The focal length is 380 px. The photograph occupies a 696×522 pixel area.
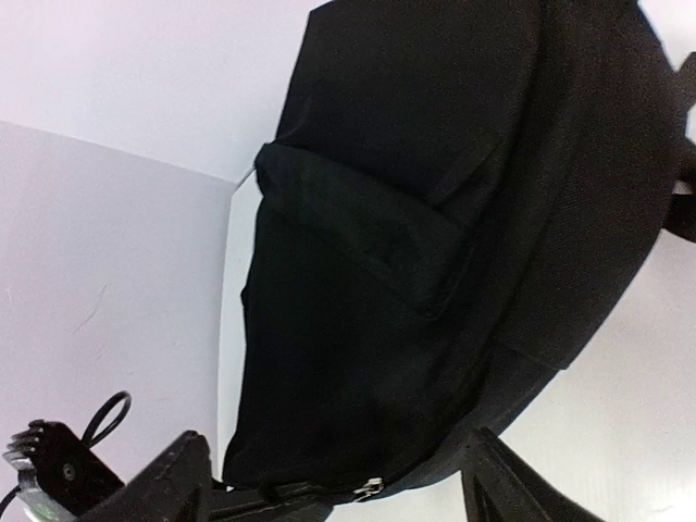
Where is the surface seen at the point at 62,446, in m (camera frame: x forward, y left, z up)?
(0.109, 0.111, -0.074)

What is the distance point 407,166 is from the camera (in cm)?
17.6

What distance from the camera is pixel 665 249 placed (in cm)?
16.1

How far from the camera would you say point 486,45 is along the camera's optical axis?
0.140 metres

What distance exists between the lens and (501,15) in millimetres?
132

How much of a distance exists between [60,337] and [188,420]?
0.997ft

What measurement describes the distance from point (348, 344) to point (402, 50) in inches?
6.72

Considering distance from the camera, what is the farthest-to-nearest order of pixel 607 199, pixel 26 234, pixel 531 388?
pixel 26 234, pixel 531 388, pixel 607 199

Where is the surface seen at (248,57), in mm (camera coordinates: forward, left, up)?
(550, 153, 342)

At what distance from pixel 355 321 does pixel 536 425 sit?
0.142m

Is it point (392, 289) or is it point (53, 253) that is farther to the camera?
point (53, 253)

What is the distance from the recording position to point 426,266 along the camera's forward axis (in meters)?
0.162

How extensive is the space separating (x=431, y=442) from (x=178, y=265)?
73.6 centimetres

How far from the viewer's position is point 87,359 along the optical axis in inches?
23.10

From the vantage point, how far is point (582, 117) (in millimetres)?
118

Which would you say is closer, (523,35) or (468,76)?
(523,35)

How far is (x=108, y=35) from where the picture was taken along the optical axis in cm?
45.5

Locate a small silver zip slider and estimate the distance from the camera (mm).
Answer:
(370, 485), 144 mm
